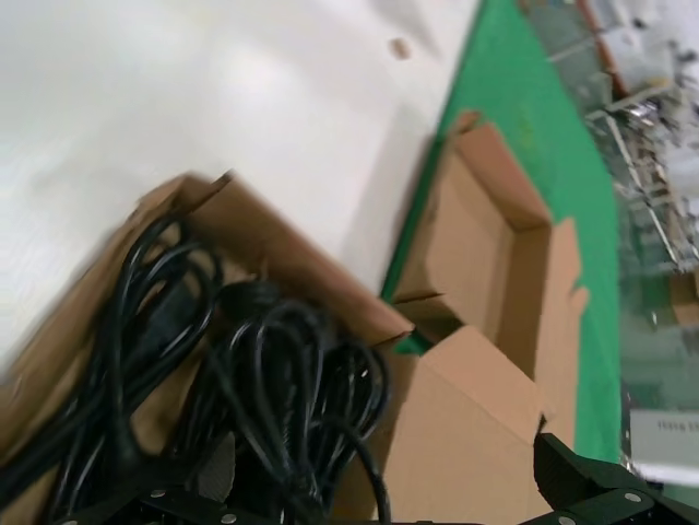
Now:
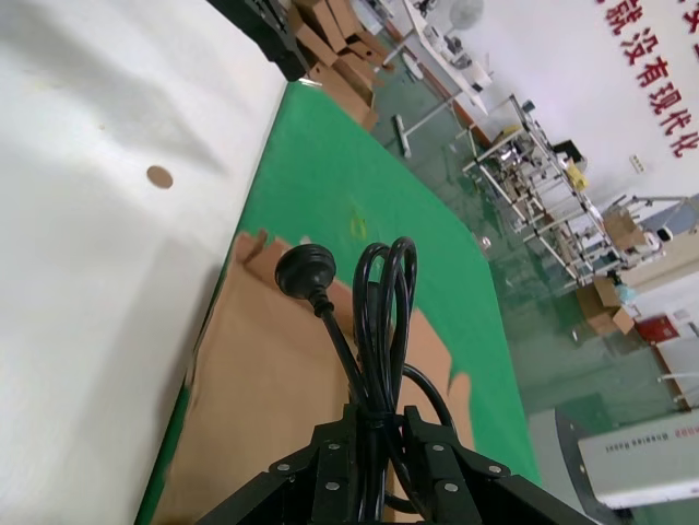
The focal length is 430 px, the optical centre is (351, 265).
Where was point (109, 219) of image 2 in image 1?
[370, 74]
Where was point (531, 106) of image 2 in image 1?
[692, 57]
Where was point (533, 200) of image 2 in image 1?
[657, 167]
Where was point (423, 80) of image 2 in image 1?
[572, 6]
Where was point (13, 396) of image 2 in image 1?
[323, 184]
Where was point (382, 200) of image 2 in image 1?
[545, 119]
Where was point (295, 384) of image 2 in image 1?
[471, 245]
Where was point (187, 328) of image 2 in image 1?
[410, 176]
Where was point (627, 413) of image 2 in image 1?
[684, 407]
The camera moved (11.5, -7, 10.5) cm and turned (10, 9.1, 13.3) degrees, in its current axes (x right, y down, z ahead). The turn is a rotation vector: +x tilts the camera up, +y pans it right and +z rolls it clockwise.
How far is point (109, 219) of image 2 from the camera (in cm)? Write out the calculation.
In image 1: (370, 74)
Lens distortion: small
Without the rotation = (370, 74) rotated by (-10, -9.1, -13.3) degrees = (269, 164)
Disparity in x = 269 - 109 = 160 px
Pixels from centre = 269 - 351 = -82 px
Depth = (focal length * move right - pixels from centre * move ahead) / disparity = (430 * 11.5 - (-82) * 10.5) / 160 = (4945 - (-861)) / 160 = 5806 / 160 = 36.3 cm
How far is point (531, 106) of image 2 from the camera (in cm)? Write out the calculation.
In image 1: (692, 57)
Lens distortion: small
Without the rotation = (692, 57) rotated by (-10, -9.1, -13.3) degrees = (536, 104)
Disparity in x = 536 - 531 = 5 px, too small to triangulate
Depth ≈ 403.5 cm
